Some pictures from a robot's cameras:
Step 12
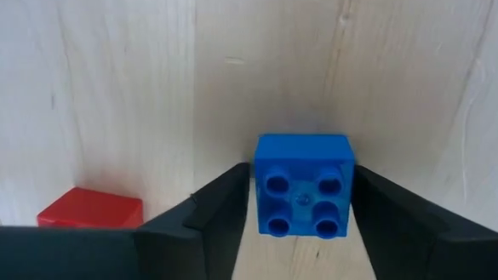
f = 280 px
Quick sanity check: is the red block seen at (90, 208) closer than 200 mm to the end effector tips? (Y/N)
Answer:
Y
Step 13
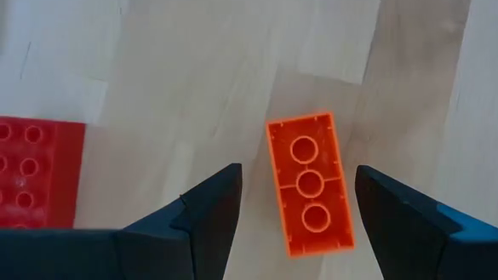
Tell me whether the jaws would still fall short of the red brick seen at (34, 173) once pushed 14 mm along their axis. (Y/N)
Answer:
Y
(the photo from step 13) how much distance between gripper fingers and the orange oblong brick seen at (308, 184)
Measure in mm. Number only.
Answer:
19
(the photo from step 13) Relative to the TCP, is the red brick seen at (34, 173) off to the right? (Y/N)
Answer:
N
